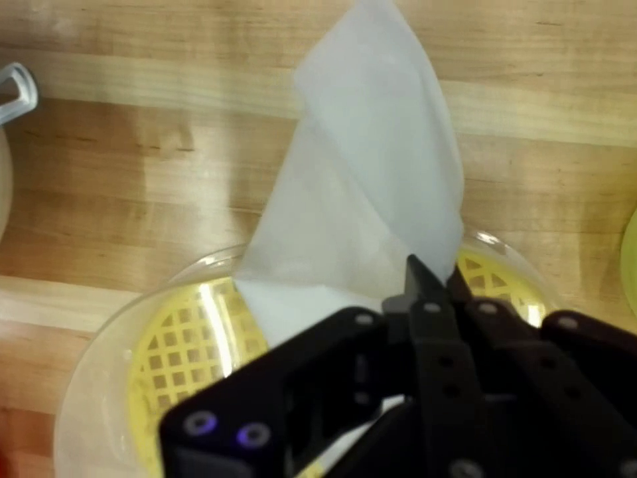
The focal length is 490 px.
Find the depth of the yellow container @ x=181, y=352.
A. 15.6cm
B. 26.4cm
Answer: B
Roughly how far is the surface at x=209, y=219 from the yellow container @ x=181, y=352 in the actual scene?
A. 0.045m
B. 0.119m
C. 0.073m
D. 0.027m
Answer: C
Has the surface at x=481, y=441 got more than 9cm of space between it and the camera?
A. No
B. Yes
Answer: A
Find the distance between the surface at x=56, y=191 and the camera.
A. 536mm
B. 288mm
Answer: B
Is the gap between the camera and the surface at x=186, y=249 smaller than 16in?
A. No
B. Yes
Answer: B
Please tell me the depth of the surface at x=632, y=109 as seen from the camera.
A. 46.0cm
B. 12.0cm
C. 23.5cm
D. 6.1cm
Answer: C
